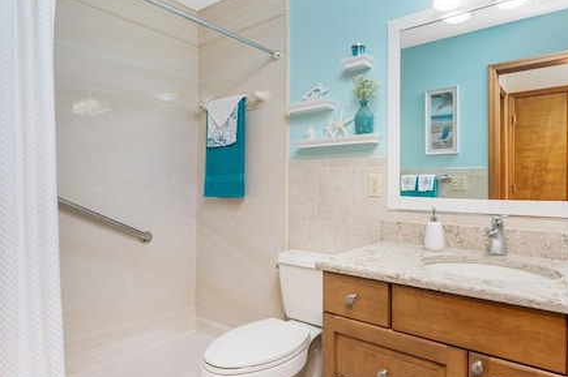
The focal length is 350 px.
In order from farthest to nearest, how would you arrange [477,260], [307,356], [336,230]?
[336,230] → [307,356] → [477,260]

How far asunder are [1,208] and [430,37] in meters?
1.69

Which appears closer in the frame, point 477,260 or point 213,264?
point 477,260

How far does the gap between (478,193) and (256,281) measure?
135 cm

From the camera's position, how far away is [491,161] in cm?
127

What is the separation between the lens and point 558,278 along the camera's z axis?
36.1 inches

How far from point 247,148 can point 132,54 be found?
2.90 ft

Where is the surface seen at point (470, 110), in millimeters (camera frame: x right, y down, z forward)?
(771, -322, 1332)

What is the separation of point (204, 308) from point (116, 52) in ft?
5.54

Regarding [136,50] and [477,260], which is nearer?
[477,260]

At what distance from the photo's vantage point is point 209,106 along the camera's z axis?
89.1 inches

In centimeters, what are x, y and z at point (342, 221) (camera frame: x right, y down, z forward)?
(31, 17, 173)

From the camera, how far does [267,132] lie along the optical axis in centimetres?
208

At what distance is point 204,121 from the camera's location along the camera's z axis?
2.51 meters

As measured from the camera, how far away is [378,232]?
1585 millimetres

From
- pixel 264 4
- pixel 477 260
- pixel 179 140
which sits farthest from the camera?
pixel 179 140

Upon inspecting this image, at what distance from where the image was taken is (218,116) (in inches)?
87.1

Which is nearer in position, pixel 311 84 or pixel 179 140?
pixel 311 84

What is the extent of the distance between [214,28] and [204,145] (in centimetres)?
89

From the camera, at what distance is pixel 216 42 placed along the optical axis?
239cm

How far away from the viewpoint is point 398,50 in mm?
1524

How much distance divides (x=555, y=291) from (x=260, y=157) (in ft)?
5.35

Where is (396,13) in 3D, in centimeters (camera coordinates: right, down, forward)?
(52, -80, 154)
